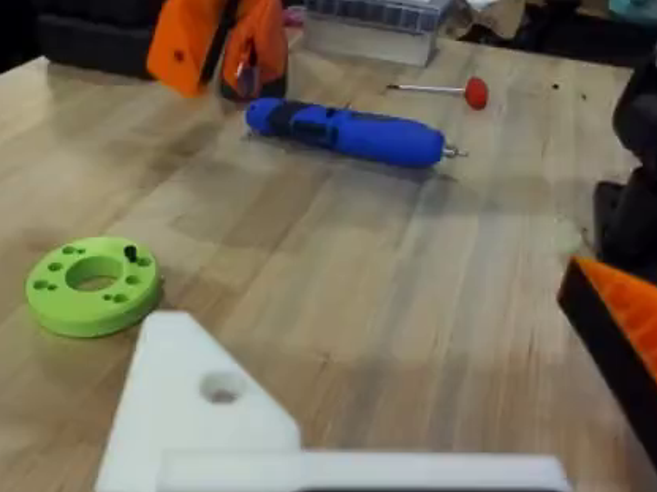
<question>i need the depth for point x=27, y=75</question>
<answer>approximately 70.5 centimeters</answer>
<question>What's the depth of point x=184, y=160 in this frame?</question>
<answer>approximately 56.6 centimeters</answer>
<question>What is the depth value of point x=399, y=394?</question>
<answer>approximately 35.9 centimeters</answer>
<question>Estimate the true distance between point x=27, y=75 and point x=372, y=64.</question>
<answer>approximately 45.7 centimeters</answer>
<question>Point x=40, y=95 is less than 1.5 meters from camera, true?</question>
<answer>yes</answer>
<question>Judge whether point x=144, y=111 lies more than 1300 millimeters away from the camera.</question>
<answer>no</answer>
